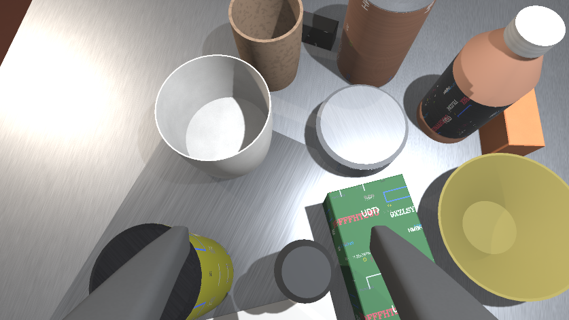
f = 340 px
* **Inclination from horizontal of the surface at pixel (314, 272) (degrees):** 0
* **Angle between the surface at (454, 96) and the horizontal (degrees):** 90
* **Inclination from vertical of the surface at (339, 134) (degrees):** 90
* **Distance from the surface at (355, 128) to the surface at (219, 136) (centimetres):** 13
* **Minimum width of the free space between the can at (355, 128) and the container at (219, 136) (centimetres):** 4
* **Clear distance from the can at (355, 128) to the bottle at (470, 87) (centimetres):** 2
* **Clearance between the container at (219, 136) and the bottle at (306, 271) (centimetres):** 8
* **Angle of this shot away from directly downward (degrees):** 17
